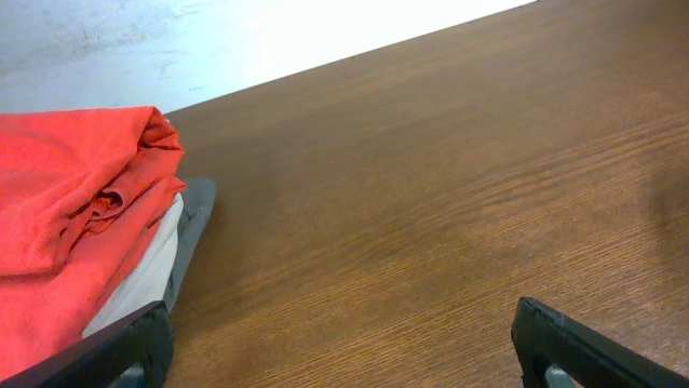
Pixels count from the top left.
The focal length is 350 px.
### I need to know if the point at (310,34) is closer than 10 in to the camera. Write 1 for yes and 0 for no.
0

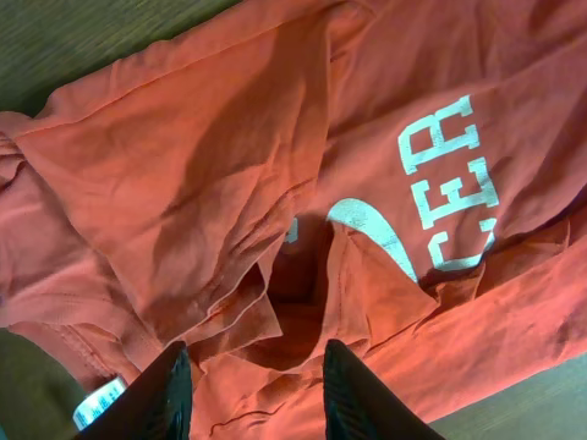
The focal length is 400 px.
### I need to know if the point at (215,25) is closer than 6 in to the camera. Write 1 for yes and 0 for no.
0

